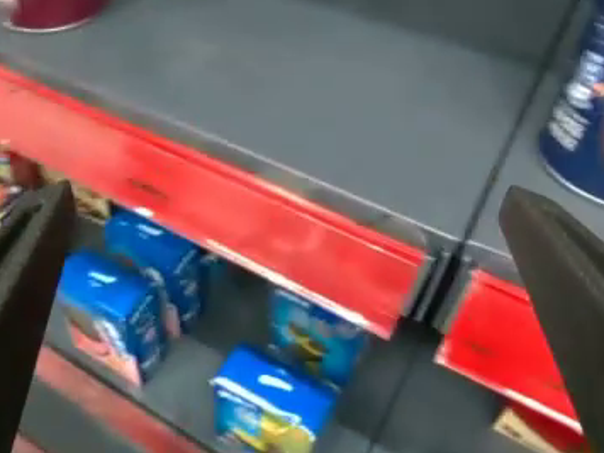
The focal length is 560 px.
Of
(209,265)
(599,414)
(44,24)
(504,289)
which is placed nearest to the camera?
(599,414)

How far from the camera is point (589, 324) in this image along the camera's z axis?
0.096 metres

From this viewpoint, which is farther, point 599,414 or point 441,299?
point 441,299

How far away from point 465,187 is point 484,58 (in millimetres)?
98

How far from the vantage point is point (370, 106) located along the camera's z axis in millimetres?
266

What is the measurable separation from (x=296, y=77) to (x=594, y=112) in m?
0.133

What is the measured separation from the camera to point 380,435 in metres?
0.543

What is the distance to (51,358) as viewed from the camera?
0.576 m

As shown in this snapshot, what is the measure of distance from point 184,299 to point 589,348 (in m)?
0.510

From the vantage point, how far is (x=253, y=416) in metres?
0.458

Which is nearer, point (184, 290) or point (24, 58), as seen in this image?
point (24, 58)

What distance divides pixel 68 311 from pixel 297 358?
0.760 feet

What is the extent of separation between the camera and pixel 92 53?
28.1 centimetres

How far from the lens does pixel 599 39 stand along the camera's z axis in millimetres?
204

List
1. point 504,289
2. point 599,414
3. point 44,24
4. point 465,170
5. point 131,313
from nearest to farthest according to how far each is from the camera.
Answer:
point 599,414 → point 504,289 → point 465,170 → point 44,24 → point 131,313

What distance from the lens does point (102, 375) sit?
56.2 cm

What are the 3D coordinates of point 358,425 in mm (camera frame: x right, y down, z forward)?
(54, 193, 548)

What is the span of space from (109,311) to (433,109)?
35.0 cm

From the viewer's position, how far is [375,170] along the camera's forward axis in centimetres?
23.7

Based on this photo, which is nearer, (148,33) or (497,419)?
(148,33)

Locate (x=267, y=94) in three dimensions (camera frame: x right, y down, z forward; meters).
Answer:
(-0.017, -0.064, 0.268)

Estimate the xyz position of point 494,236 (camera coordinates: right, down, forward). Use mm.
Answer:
(72, 4, 217)

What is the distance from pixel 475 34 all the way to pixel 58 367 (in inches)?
20.29
